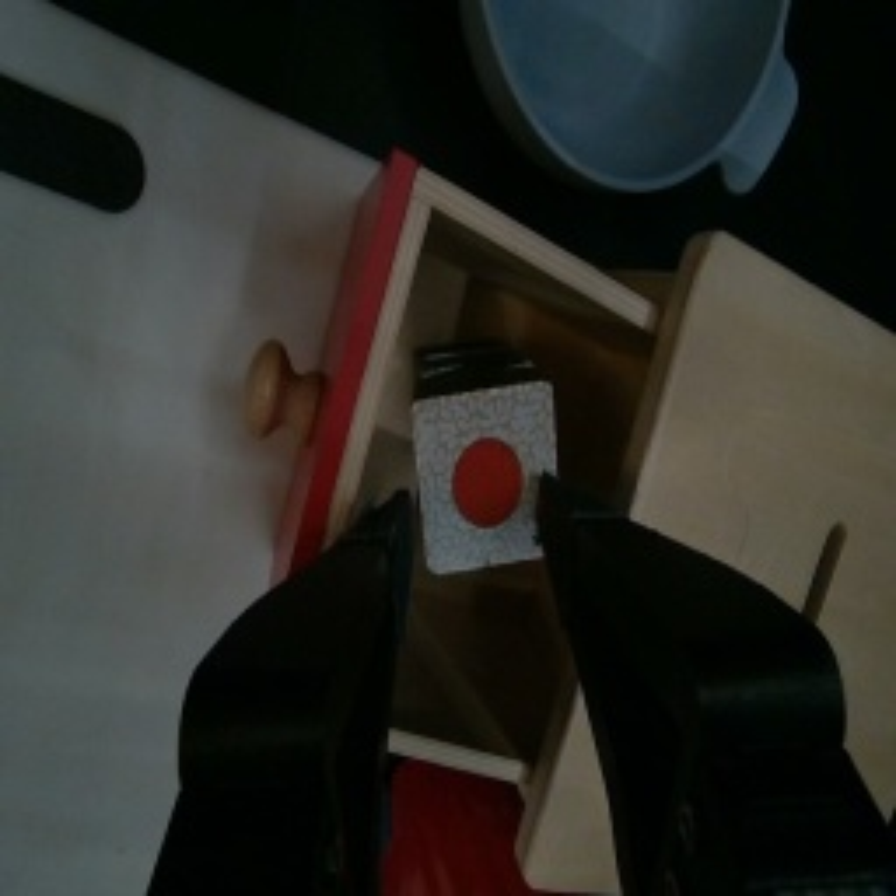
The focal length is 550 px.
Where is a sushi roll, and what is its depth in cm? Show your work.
Location: (481, 463)
Edge pixels: (414, 458), (554, 458)
Apparent size = 554 - 414 = 140 px
Real size: about 3.7 cm
Depth = focal length * real size / apparent size = 550 * 3.7 / 140 = 14.5 cm
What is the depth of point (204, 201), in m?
0.200
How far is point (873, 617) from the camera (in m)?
0.191
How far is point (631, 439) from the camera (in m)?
0.157
